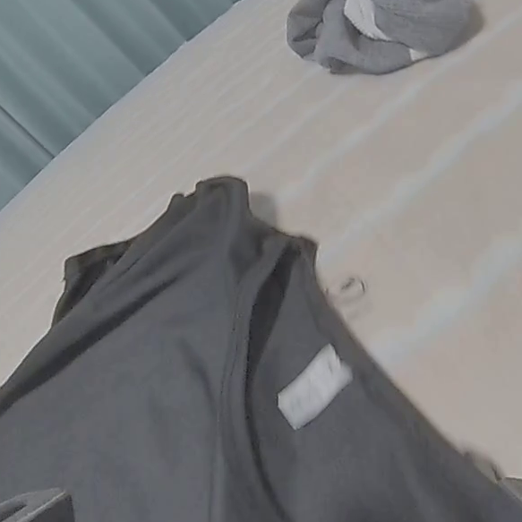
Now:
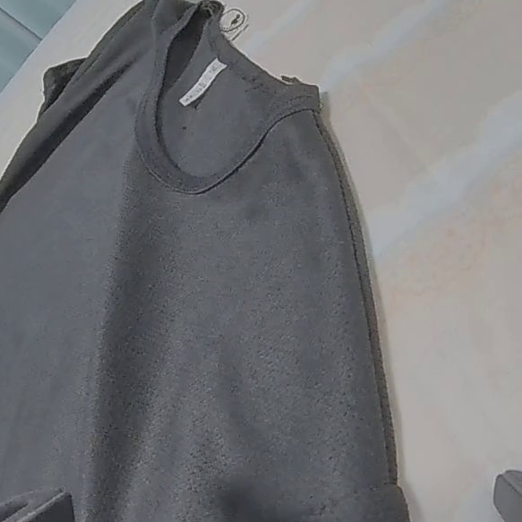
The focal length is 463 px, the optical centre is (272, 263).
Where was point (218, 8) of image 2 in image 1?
[310, 247]
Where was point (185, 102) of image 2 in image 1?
[290, 412]
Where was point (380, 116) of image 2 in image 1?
out of view
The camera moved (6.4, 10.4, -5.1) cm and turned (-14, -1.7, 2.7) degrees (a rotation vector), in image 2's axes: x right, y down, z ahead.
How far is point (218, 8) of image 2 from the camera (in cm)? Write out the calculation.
Same point in image 1: (310, 247)
Lens distortion: too large to triangulate
Estimated depth ~ 29.1 cm
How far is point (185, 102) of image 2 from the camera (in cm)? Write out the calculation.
Same point in image 1: (290, 412)
Lens distortion: too large to triangulate
Estimated depth ~ 24.5 cm
